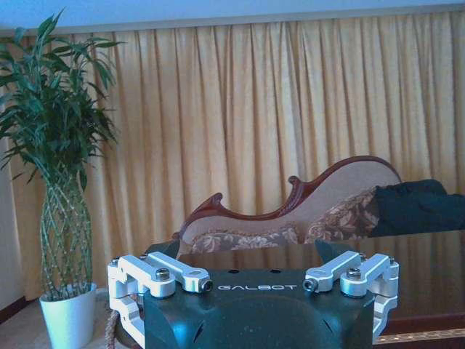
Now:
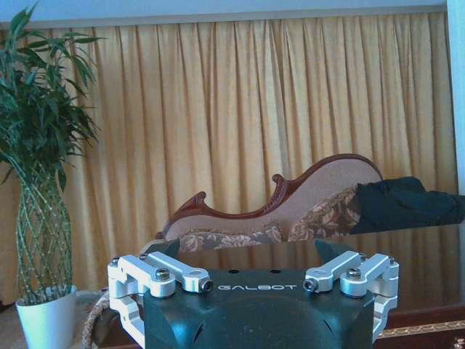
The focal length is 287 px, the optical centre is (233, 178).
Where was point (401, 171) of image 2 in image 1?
[420, 173]
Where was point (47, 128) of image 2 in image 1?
[70, 130]
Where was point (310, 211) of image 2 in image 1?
[327, 213]
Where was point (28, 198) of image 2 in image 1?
[52, 197]
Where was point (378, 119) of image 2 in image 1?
[397, 121]
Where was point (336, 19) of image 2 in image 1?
[354, 20]
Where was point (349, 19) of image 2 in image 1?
[366, 19]
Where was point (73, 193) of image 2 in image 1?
[93, 193]
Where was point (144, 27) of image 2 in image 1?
[162, 31]
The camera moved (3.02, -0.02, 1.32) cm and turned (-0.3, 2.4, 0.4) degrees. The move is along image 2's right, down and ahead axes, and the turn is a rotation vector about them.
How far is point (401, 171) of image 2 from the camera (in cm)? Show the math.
Match in image 1: (420, 173)
Lens distortion: small
Without the rotation = (420, 173) rotated by (0.3, -2.4, -0.4) degrees = (403, 170)
Disparity in x = 403 - 401 = 2 px, too small to triangulate
Estimated depth: about 270.9 cm
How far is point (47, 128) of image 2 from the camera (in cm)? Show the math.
Match in image 1: (70, 130)
Lens distortion: small
Without the rotation = (70, 130) rotated by (0.3, -2.4, -0.4) degrees = (53, 128)
Disparity in x = 53 - 47 = 6 px, too small to triangulate
Estimated depth: about 175.7 cm
